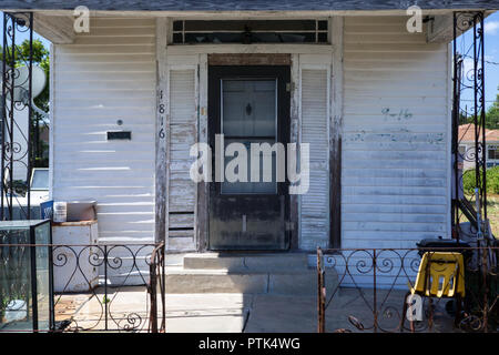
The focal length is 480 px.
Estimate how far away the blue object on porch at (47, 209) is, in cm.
623.2
